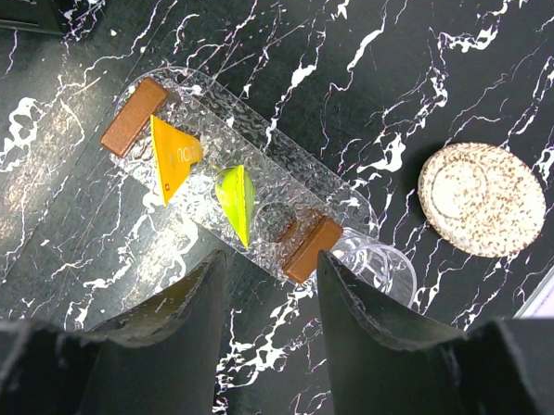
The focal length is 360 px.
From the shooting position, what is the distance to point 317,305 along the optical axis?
1.313ft

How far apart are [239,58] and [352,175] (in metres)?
0.158

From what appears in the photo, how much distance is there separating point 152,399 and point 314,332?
367 mm

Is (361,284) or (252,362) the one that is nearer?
(361,284)

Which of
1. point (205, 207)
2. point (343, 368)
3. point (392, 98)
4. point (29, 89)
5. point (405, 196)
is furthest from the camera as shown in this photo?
point (405, 196)

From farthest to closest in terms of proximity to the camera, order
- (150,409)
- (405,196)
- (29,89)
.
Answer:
1. (405,196)
2. (29,89)
3. (150,409)

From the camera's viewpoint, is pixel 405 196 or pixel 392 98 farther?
pixel 405 196

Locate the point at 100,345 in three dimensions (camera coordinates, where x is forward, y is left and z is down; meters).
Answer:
(0.042, 0.020, 0.016)

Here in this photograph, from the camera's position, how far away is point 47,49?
0.310 m

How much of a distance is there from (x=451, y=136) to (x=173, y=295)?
1.215 ft

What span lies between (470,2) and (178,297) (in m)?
0.409

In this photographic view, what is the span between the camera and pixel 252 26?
13.04 inches

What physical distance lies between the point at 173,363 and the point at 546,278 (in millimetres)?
515

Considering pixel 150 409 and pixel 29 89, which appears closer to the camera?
pixel 150 409

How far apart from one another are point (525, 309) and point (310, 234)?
33.5cm

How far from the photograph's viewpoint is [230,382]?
40.4 centimetres

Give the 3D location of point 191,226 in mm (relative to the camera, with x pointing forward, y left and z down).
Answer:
(361, 85, 19)

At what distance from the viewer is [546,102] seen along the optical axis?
39.3cm

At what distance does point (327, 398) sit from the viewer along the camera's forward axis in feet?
1.407

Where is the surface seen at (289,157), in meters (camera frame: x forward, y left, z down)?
(0.359, -0.012, -0.049)

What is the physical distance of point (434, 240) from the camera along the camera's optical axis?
40.6 centimetres

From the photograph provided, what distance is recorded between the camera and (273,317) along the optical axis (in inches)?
15.55

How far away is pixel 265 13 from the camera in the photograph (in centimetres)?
33.1
